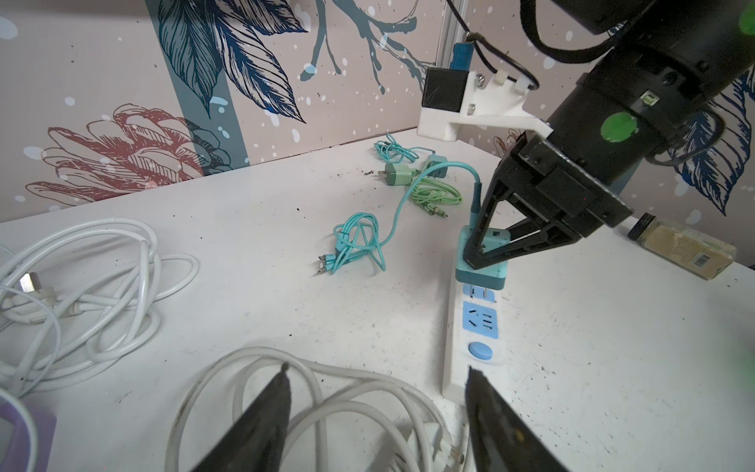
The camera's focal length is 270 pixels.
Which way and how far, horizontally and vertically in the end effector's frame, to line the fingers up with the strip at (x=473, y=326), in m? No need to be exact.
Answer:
Right by 0.10 meters; down by 0.11 meters
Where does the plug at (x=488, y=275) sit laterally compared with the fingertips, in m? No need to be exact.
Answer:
Right by 0.10 meters
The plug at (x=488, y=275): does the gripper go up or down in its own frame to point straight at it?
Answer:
Down
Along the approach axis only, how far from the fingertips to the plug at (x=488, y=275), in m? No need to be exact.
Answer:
0.12 meters
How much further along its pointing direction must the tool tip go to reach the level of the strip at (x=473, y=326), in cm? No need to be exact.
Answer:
13 centimeters
